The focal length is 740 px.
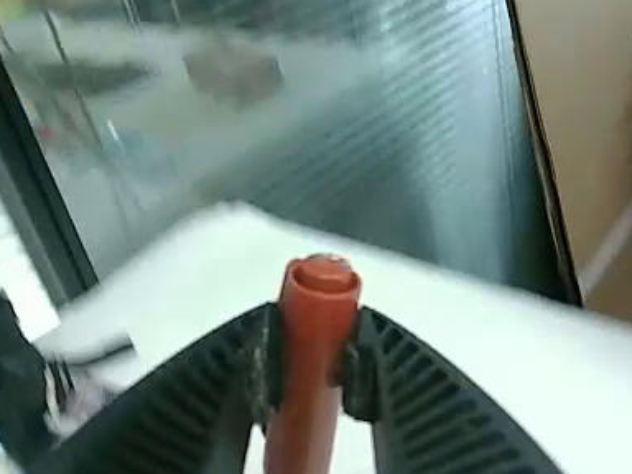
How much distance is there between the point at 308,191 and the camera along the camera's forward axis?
93.2 centimetres

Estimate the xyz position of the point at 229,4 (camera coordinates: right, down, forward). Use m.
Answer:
(-0.092, -0.248, 0.783)

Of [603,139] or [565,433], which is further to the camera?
[603,139]

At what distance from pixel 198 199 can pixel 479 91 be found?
0.514m

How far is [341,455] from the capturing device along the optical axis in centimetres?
49.9

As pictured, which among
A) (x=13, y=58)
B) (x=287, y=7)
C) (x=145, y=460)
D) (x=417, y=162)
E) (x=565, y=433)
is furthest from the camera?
(x=417, y=162)

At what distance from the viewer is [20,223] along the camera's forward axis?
67.5 centimetres

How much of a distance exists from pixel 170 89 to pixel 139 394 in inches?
27.25

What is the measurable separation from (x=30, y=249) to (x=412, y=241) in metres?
0.576

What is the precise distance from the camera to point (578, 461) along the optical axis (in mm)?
454

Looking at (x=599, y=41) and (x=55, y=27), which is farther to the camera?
(x=599, y=41)

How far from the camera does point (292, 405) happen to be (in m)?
0.131

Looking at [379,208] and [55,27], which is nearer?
[55,27]

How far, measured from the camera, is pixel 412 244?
3.618ft

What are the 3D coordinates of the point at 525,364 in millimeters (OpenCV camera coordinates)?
(149, 90, 527)

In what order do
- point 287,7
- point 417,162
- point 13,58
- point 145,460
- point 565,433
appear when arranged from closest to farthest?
point 145,460 < point 565,433 < point 13,58 < point 287,7 < point 417,162

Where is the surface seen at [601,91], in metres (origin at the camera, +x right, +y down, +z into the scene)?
(0.452, -0.231, 1.155)

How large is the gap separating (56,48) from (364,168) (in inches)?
17.55

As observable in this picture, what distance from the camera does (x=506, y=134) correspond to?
3.921 feet

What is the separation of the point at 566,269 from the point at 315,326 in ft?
3.694

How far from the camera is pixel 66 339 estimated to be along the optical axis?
2.191ft

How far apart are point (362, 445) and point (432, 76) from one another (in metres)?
0.666

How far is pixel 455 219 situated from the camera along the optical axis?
116.3cm
